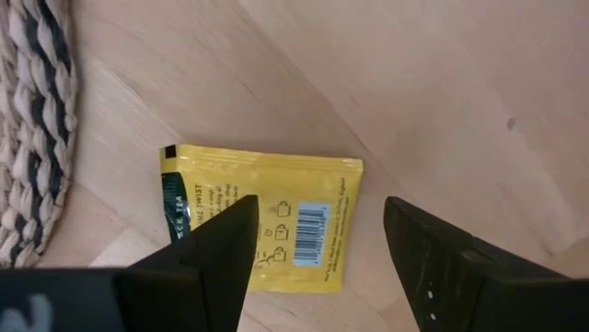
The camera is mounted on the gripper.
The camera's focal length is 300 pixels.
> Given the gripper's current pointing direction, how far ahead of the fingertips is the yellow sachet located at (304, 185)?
roughly 1.1 cm
